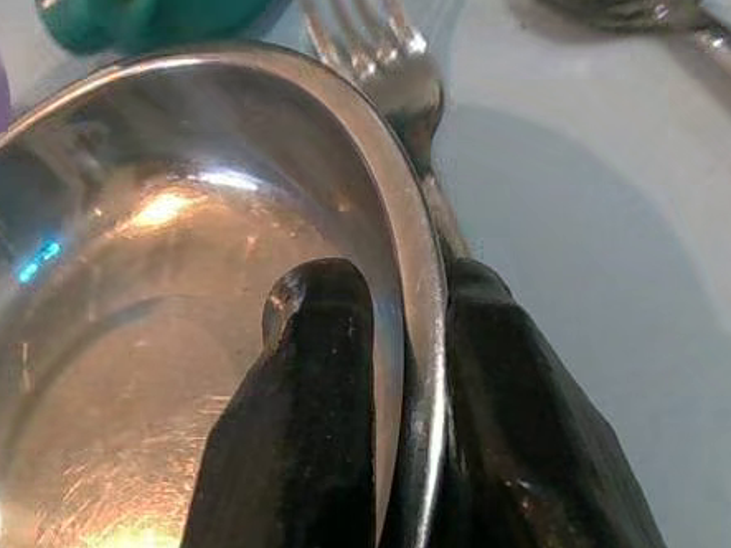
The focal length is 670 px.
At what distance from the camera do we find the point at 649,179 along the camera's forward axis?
0.386ft

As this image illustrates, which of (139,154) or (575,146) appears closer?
(575,146)

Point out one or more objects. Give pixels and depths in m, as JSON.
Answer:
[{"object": "fork", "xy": [377, 10], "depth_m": 0.172}]

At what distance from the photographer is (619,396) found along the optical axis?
9.9 cm

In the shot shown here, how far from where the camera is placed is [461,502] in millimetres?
64

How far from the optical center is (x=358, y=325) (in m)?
0.076

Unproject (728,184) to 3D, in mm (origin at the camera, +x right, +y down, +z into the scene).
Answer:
(59, -15, 110)

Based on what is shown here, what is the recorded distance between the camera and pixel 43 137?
6.03 inches

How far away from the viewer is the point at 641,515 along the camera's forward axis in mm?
63

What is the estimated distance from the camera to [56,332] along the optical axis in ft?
0.536

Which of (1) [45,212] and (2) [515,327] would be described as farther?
(1) [45,212]

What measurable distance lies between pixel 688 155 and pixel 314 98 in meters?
0.065

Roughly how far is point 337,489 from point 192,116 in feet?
0.346

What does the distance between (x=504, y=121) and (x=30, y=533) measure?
130 millimetres

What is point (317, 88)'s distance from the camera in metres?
0.116

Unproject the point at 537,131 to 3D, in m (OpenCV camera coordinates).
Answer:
(0.034, -0.029, 0.135)

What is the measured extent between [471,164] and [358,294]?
0.064 m

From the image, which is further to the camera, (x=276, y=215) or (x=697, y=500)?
(x=276, y=215)
